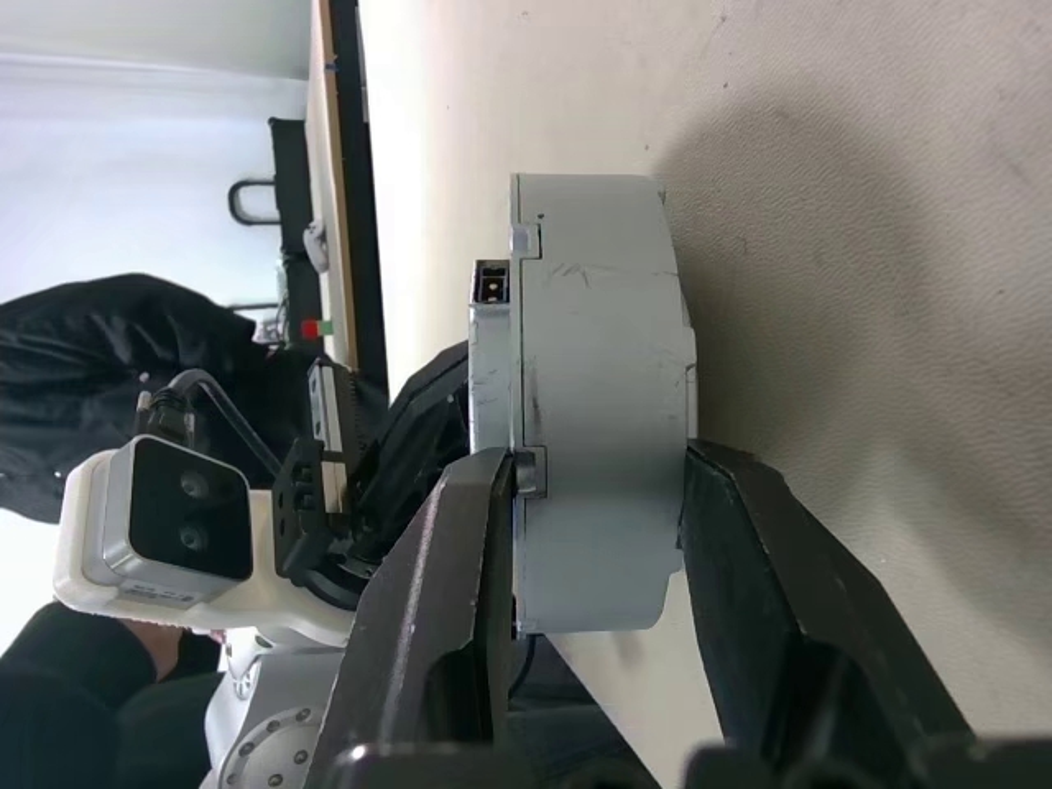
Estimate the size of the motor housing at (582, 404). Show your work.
Real span: about 8.0 cm
Endpoints: (582, 175), (582, 632)
Span in the image = 632 - 175 = 457 px
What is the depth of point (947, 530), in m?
0.098
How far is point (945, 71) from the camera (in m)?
0.089
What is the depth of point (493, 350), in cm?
10.3
